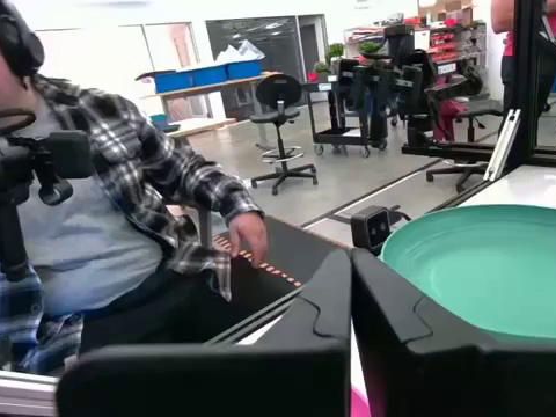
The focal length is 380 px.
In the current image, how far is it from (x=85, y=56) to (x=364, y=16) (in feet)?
8.56

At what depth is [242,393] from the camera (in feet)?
0.12

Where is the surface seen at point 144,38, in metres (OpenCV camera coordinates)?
(-1.264, -1.616, 3.714)

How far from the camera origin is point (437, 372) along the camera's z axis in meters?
0.05

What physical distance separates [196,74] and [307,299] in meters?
3.08

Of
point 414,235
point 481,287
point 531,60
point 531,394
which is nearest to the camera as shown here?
point 531,394

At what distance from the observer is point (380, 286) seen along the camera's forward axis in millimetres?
77

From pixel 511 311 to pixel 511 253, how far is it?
0.11 metres

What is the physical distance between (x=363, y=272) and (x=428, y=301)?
18 millimetres

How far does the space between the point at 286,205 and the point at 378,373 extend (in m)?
2.44

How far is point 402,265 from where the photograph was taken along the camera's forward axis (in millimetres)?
410

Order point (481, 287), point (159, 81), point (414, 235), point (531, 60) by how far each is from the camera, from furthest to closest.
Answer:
point (159, 81), point (531, 60), point (414, 235), point (481, 287)

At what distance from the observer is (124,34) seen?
3.66m

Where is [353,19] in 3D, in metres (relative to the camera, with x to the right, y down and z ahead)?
(0.739, -1.836, 3.593)

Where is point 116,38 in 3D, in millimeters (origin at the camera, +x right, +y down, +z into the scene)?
(-1488, -1574, 3638)

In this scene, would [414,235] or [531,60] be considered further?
[531,60]

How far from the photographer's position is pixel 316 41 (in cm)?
369.0

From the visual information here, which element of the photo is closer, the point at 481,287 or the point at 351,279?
the point at 351,279

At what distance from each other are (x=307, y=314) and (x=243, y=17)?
154.17 inches

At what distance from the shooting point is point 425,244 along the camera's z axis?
0.44 metres

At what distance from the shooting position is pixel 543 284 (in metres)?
0.36

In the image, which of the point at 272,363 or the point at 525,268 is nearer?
the point at 272,363

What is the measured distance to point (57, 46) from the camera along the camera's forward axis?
3465mm
